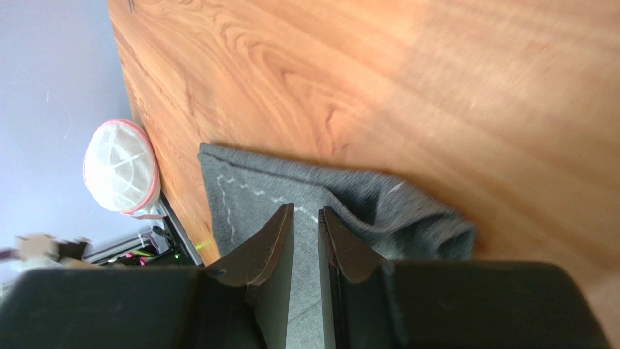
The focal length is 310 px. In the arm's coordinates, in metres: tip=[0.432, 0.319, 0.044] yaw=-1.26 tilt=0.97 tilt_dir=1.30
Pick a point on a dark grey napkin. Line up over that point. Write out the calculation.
Dark grey napkin: at (408, 226)
Where the gripper would land: (337, 195)
Error right in the picture: about 0.043 m
Error up in the picture: about 0.004 m
Picture right, in the arm's axes = (cos(yaw), sin(yaw)) = (cos(-1.26), sin(-1.26)) = (0.306, -0.952)
Picture up, in the arm's axes = (-sin(yaw), cos(yaw)) = (0.952, 0.306)
Move = error right * picture right + error up * picture up = 0.043 * (0.306, -0.952) + 0.004 * (0.952, 0.306) = (0.017, -0.040) m
Target = tip + move = (0.432, 0.319) + (0.017, -0.040) = (0.449, 0.279) m
Distance to move = sqrt(0.017^2 + (-0.040)^2) = 0.043 m
Lined up before the move (within 0.02 m)? 0.043 >= 0.02, so no
